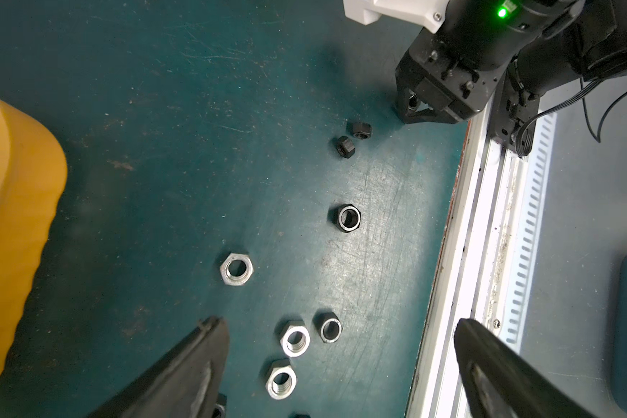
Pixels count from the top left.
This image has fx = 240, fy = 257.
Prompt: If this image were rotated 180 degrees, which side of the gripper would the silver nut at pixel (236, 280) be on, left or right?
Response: right

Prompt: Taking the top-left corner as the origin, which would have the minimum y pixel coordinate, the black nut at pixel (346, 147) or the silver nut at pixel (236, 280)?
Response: the black nut

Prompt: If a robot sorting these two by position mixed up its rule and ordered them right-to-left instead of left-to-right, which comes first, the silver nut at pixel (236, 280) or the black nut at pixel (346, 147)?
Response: the black nut

